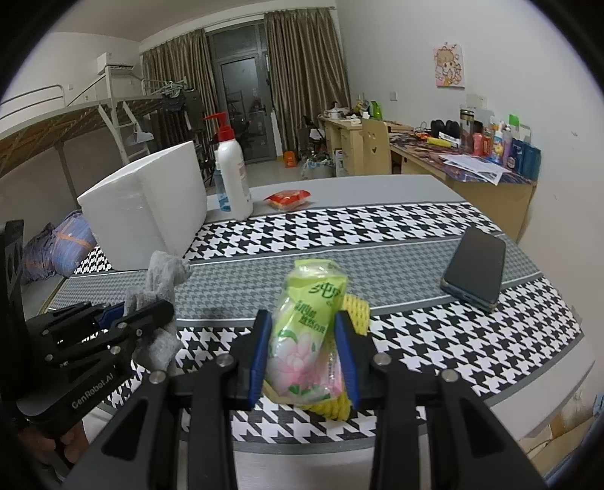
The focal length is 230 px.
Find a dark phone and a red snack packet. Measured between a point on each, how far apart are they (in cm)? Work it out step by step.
Dark phone: pixel (475, 271), depth ≈ 22.3 cm
Red snack packet: pixel (286, 199), depth ≈ 40.8 cm
Offset in the image plane ≈ 26.6 cm
Depth offset = 40.8 - 22.3 = 18.5 cm
Total distance = √(offset in the image plane² + depth offset²) = √(26.6² + 18.5²) = 32.4 cm
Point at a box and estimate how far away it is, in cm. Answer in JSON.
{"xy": [150, 206], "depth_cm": 25.7}
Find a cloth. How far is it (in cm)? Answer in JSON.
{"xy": [168, 271], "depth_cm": 16.8}
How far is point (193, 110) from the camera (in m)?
2.690
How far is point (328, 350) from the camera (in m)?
0.113
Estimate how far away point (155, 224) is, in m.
0.272
